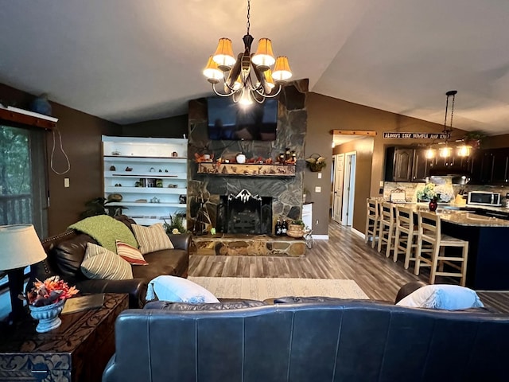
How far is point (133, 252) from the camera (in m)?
2.674
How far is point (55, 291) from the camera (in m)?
1.448
